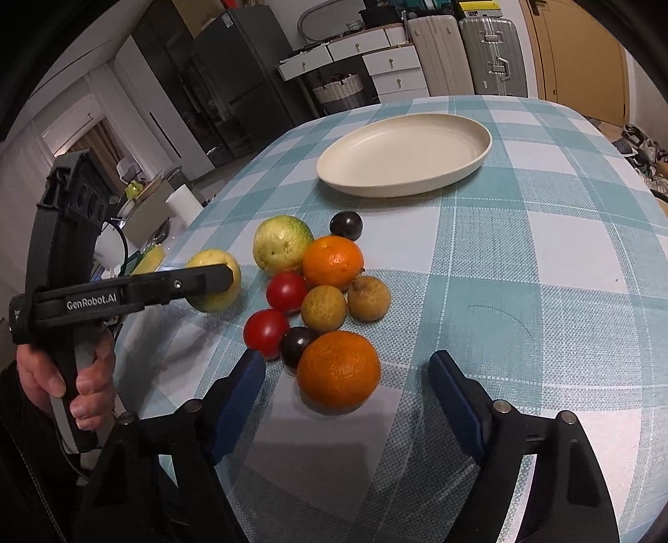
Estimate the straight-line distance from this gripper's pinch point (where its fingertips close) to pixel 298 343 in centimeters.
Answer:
3.1

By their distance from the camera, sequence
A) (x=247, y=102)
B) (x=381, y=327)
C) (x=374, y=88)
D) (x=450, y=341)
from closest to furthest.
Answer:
(x=450, y=341), (x=381, y=327), (x=374, y=88), (x=247, y=102)

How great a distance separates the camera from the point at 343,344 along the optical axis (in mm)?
120

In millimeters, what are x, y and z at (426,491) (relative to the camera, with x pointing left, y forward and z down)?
(-39, 90, 97)

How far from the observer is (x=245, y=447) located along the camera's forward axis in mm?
131

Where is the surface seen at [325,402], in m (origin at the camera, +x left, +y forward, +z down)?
(0.010, 0.112, 0.053)

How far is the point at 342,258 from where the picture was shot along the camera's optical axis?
0.537 feet

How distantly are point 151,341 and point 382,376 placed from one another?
0.868 ft

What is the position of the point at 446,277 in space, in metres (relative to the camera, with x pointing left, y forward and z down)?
(-0.065, 0.157, -0.007)

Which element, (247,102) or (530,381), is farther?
(247,102)

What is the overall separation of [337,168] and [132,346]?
0.352m

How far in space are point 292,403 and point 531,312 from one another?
15.2 centimetres

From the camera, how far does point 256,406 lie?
14.6 cm

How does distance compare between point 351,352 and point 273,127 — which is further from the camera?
point 273,127

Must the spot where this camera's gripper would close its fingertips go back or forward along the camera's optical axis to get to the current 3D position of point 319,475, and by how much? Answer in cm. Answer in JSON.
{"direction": "back", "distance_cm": 1.9}

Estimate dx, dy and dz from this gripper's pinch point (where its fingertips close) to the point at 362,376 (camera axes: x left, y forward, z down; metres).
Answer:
(-0.006, -0.017, 0.003)

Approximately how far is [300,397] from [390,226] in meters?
0.145

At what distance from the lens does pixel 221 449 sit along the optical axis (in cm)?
6.4

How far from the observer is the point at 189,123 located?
6.903 ft

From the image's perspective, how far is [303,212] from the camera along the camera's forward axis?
10.19 inches

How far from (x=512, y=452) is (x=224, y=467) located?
0.165 meters

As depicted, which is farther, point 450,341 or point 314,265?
point 314,265

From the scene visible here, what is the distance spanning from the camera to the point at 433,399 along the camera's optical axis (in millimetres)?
118

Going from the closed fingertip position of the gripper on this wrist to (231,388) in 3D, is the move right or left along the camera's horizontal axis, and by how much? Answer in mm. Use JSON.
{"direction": "left", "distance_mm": 44}

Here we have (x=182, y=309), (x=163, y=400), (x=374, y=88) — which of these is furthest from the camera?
(x=374, y=88)

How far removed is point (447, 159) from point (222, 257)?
23.7 centimetres

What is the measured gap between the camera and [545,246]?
14.0 centimetres
